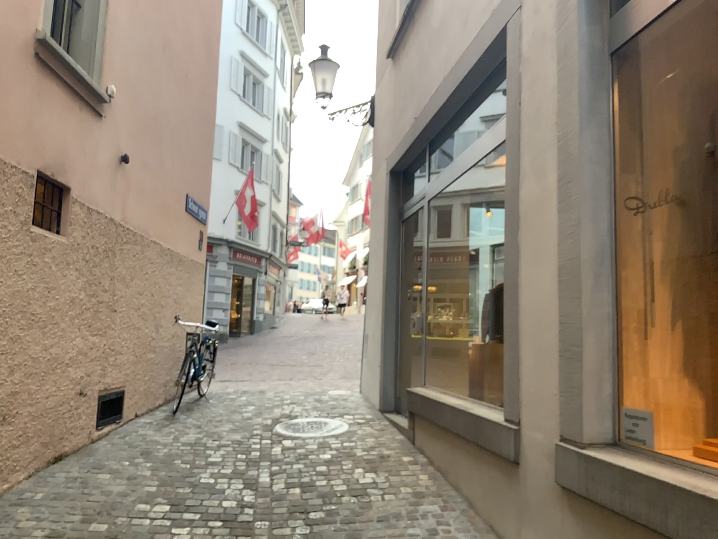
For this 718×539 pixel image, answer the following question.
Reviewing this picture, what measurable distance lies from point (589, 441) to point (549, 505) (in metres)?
0.45

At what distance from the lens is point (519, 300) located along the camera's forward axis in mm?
3203

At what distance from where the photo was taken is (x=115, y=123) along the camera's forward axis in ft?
16.2

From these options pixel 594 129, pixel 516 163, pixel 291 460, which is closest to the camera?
pixel 594 129

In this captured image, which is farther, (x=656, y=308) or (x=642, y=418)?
(x=656, y=308)

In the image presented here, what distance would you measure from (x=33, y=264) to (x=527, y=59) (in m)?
3.27

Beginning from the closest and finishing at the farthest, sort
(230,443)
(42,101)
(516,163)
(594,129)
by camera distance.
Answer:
1. (594,129)
2. (516,163)
3. (42,101)
4. (230,443)

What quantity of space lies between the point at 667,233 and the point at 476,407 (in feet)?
5.36

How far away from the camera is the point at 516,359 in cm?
319

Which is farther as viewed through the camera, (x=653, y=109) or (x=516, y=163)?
(x=516, y=163)

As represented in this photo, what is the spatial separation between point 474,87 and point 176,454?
139 inches

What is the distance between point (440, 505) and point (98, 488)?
2127mm

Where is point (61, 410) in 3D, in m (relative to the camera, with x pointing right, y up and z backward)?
(-2.09, -1.00, -4.30)

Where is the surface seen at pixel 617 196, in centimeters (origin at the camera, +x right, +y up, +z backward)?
(116, 32, -264)

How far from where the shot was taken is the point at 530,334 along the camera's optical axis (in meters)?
3.05

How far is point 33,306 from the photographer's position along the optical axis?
12.8 ft

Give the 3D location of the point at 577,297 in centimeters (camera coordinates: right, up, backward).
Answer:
(98, -12, -263)

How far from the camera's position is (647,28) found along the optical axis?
2.52 meters

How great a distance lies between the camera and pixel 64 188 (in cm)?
427

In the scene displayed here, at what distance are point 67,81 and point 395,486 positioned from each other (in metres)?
3.58

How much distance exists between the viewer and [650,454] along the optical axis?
2.28 metres

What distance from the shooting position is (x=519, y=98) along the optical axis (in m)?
3.33

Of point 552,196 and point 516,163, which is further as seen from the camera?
point 516,163
